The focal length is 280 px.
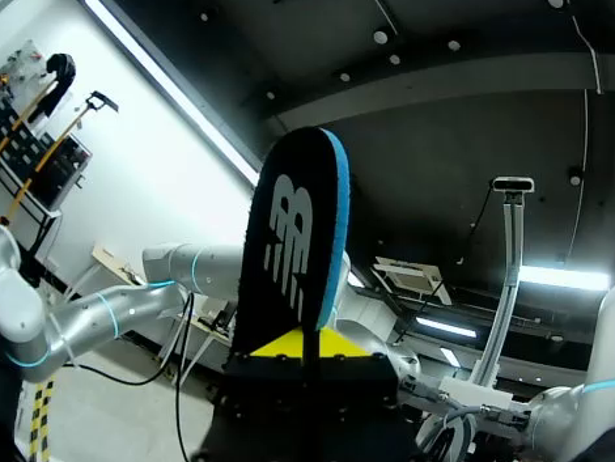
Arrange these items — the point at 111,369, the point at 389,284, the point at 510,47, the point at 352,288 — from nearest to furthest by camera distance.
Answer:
the point at 510,47, the point at 111,369, the point at 389,284, the point at 352,288

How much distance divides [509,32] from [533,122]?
763 mm

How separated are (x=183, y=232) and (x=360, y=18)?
9.283ft

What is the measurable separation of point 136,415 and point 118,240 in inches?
71.88

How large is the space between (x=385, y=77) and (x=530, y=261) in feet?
9.318

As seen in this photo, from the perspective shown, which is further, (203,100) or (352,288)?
(352,288)

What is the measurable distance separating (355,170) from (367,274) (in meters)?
1.869

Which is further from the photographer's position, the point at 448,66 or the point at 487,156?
the point at 487,156

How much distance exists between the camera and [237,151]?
2.863 metres

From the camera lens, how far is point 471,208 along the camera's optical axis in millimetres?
2685

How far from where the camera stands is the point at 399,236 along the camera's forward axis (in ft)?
13.039

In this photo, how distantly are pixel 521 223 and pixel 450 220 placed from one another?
2.917 meters

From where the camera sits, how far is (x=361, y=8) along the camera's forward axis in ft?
5.315

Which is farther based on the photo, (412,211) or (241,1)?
(412,211)

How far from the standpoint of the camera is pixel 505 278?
57.1cm

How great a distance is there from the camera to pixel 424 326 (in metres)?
4.942

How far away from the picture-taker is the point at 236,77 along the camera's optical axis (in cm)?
283.6

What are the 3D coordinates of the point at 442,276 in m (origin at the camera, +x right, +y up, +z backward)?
(1.716, -0.588, -3.170)

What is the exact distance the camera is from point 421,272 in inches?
132.43

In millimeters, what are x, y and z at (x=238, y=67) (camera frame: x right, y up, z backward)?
(-836, 1967, -2827)

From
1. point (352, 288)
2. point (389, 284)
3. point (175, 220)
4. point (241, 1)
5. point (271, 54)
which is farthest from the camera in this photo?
point (352, 288)

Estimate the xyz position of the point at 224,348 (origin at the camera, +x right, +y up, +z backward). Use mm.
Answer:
(-1067, -1512, -3194)

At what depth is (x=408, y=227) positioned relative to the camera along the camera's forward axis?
143.96 inches
